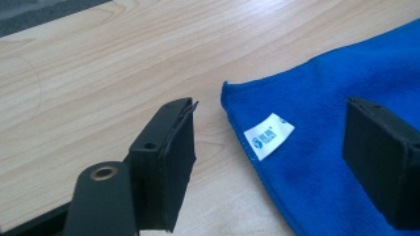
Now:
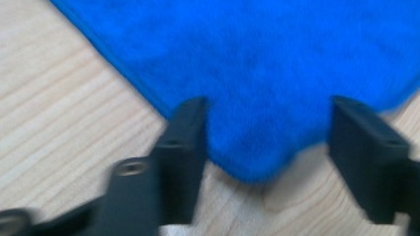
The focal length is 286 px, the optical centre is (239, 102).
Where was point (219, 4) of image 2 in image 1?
out of view
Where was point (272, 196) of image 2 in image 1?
out of view
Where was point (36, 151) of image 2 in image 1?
out of view
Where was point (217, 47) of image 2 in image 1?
out of view
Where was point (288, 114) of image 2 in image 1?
out of view
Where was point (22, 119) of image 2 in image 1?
out of view
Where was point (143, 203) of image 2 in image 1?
on the gripper
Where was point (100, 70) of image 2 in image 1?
out of view
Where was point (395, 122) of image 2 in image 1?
out of view
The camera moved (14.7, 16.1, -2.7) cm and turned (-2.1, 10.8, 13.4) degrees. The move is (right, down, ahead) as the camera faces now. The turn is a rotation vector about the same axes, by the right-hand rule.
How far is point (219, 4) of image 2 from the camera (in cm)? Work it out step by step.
In image 1: out of view, so can't triangulate
Depth by eye ≈ 18.1 cm
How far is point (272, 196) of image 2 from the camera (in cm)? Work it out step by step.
In image 1: out of view, so can't triangulate
Depth by eye ≈ 12.6 cm
